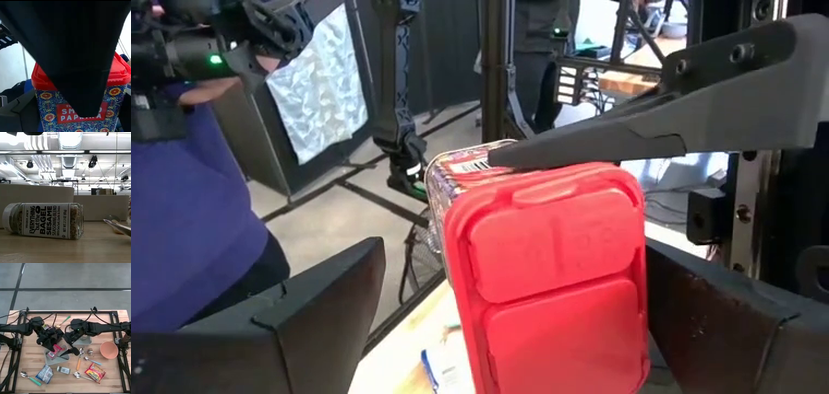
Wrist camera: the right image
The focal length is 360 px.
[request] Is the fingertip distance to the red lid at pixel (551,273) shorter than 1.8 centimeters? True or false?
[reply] False
